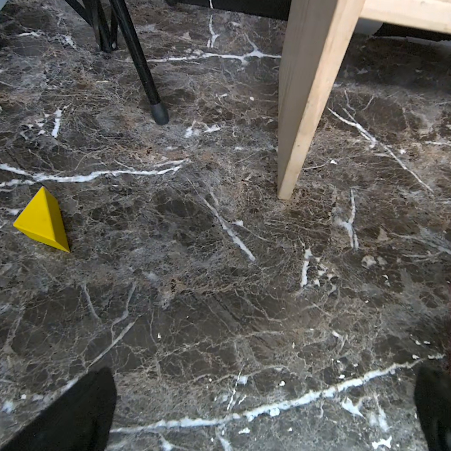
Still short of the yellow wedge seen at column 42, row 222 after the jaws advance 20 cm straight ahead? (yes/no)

no

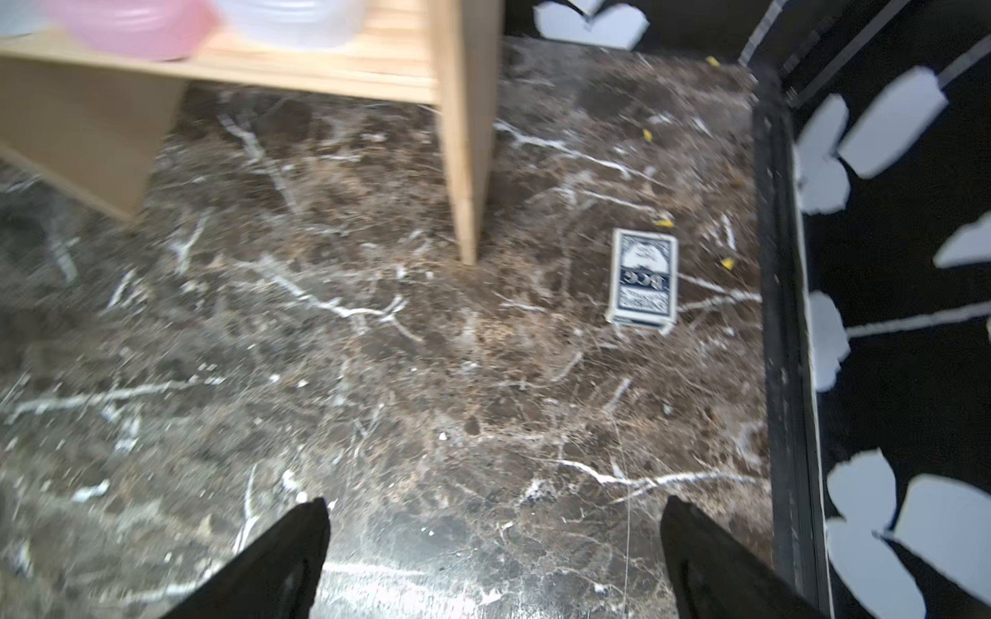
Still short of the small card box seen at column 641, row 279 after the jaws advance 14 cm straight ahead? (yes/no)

yes

